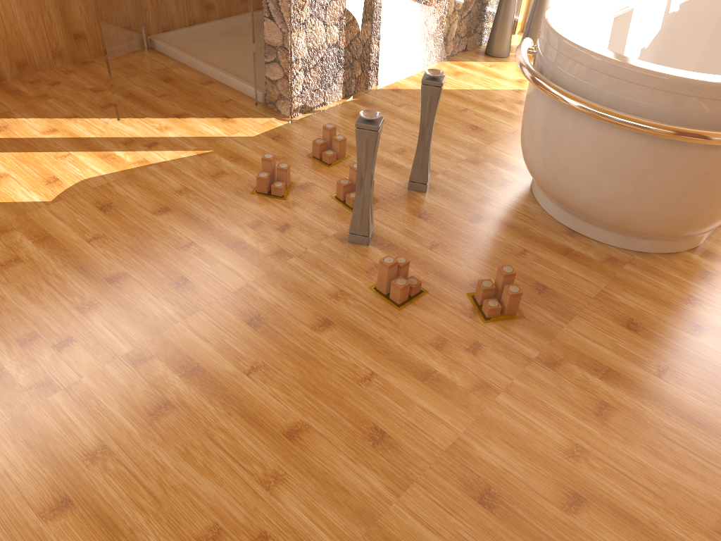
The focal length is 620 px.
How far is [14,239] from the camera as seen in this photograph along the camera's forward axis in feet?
6.92

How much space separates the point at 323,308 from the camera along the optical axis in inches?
76.4

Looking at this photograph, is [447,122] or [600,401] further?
[447,122]

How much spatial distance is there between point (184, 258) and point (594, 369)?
1.34 m

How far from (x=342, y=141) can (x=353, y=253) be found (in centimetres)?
67

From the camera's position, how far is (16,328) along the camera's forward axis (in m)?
1.80

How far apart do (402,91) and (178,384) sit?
2.15m

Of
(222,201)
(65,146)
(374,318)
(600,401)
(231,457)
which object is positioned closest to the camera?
(231,457)

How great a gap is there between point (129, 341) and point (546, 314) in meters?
1.27

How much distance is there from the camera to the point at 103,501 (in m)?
1.40

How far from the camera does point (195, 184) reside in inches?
96.5

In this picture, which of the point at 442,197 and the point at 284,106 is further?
the point at 284,106

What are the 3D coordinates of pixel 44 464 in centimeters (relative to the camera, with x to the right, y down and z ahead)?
(-74, 46, 146)

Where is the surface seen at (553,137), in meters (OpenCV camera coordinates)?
(0.66, -0.45, 2.12)

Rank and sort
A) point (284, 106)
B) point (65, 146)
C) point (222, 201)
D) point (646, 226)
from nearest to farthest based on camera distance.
point (646, 226) → point (222, 201) → point (65, 146) → point (284, 106)

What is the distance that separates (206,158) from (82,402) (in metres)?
1.29

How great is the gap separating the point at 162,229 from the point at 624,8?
2087mm

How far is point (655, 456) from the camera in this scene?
1.59 metres

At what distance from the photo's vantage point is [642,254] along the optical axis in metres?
2.27

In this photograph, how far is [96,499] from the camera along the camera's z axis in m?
1.40

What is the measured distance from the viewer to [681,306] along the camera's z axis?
206 cm

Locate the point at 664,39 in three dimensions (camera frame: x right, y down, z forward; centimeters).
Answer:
(149, -113, 306)

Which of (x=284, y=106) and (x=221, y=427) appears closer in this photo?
(x=221, y=427)
